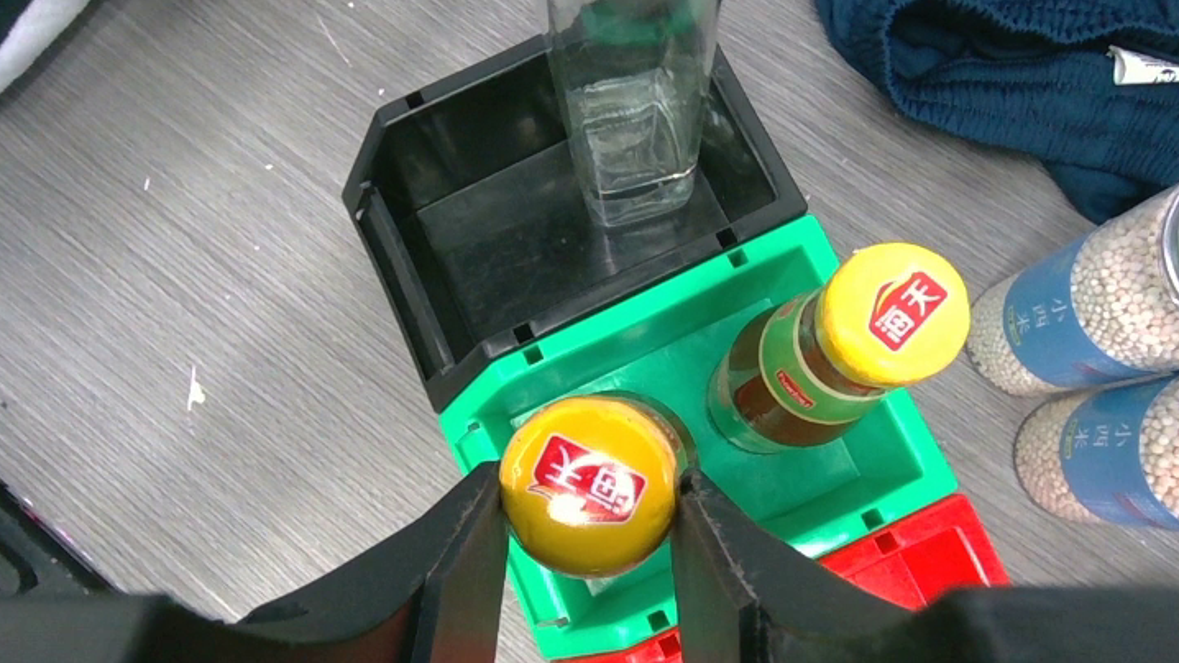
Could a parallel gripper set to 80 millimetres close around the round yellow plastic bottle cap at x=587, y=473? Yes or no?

Yes

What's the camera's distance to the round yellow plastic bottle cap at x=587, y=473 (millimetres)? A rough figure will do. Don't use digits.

One hundred twenty-four millimetres

